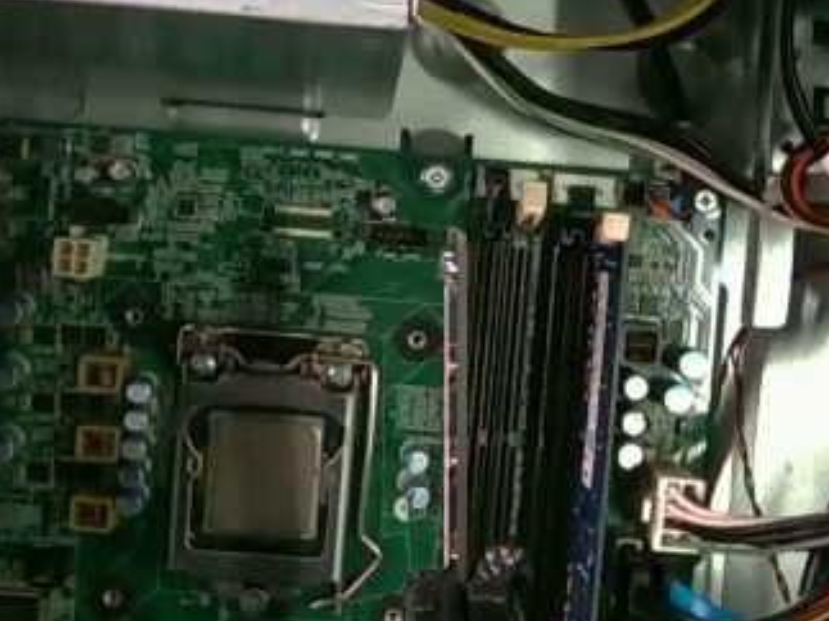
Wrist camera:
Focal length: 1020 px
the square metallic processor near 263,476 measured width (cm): 2.9
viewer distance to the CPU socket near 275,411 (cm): 26.6
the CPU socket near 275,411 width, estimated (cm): 4.9
